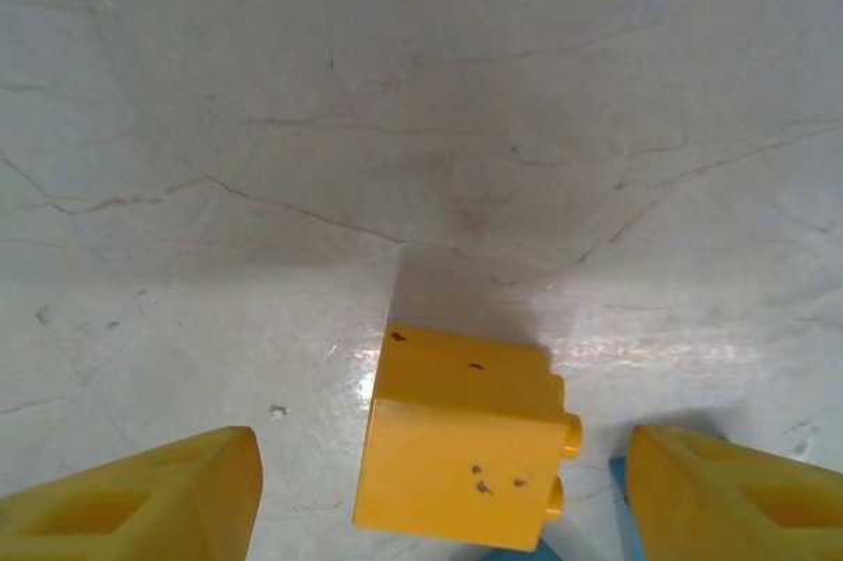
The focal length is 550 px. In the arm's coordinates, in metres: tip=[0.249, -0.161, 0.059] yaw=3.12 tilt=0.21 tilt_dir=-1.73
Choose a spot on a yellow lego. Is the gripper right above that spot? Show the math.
Yellow lego: pixel (467, 436)
Spot straight below the gripper: (440, 421)
Gap right in the picture ~ 0.005 m
Gap up in the picture ~ -0.003 m
Picture right, in the arm's axes = (cos(yaw), sin(yaw)) = (cos(3.12), sin(3.12)) = (-1.000, 0.022)
Picture up, in the arm's axes = (-sin(yaw), cos(yaw)) = (-0.022, -1.000)
Move = gap right * picture right + gap up * picture up = 0.005 * (-1.000, 0.022) + (-0.003) * (-0.022, -1.000) = (-0.005, 0.003) m
Target = tip + move = (0.249, -0.161) + (-0.005, 0.003) = (0.244, -0.158) m
Distance to move = sqrt((-0.005)**2 + 0.003**2) = 0.006 m
Lined up (within 0.02 m)? 0.006 < 0.02, so yes
